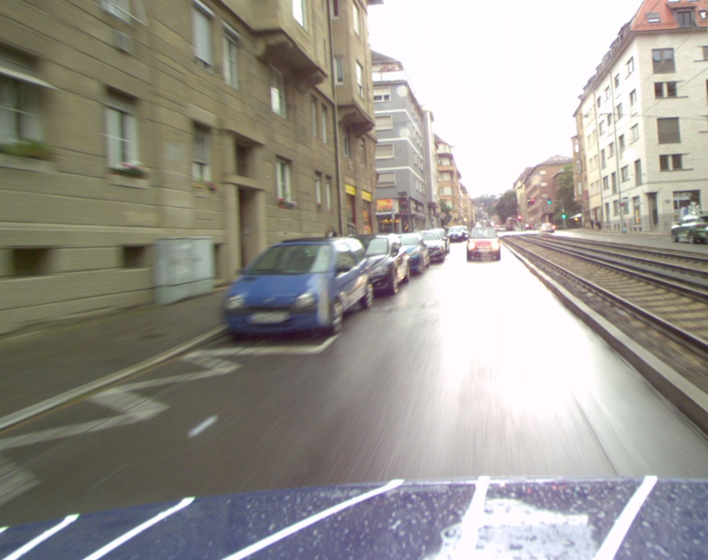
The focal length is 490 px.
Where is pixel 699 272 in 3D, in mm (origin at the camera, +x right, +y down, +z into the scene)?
(10079, -117, 12448)

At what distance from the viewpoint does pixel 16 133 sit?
9209mm

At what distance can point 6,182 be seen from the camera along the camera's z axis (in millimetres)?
8571

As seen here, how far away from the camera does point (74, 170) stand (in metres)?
9.72

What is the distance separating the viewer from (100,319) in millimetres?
10191

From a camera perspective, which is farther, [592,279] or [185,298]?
[592,279]

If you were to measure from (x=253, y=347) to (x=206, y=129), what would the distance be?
24.8 feet

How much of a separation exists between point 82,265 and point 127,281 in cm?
105

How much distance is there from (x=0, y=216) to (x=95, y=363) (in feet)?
9.13

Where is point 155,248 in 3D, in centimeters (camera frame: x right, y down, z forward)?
(-368, -71, 1128)

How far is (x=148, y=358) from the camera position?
7485mm

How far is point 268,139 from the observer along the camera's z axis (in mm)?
16789

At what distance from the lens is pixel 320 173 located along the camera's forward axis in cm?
2170

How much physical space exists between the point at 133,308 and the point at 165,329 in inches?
74.3

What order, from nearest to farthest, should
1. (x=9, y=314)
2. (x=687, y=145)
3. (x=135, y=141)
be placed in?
1. (x=9, y=314)
2. (x=135, y=141)
3. (x=687, y=145)

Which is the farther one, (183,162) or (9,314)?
(183,162)

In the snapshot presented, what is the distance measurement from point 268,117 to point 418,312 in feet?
32.2

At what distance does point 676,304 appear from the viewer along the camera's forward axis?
8.30 m

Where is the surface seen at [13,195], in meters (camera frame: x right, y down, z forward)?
(-4.67, -1.30, 8.66)

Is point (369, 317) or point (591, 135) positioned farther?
point (591, 135)

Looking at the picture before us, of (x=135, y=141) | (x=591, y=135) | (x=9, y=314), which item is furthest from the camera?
(x=591, y=135)

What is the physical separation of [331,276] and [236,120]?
28.4 ft

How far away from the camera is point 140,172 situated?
36.9 ft
